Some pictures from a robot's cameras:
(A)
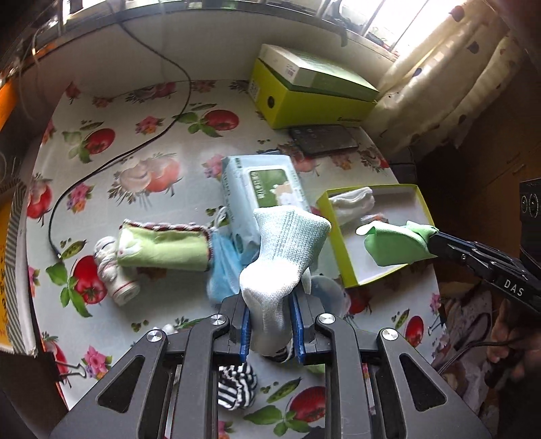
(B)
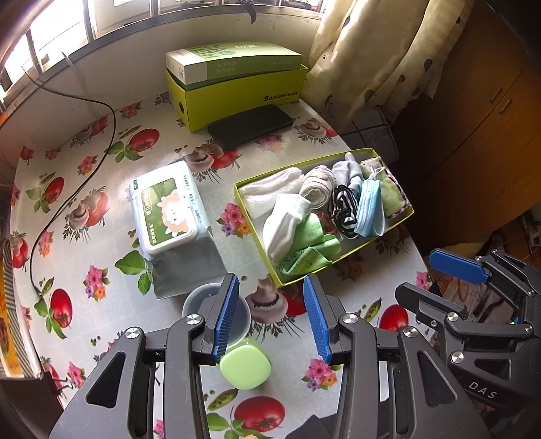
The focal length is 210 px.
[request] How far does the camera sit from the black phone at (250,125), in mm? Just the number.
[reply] 368
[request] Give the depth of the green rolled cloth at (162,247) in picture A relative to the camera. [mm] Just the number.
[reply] 210
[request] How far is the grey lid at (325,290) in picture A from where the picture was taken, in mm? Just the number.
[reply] 222
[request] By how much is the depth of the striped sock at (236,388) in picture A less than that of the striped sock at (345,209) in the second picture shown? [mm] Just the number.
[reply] 101
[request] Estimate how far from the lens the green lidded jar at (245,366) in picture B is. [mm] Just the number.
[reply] 174
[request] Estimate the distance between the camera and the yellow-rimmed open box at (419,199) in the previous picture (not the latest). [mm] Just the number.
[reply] 394
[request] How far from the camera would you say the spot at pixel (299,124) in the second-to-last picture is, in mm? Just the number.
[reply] 396
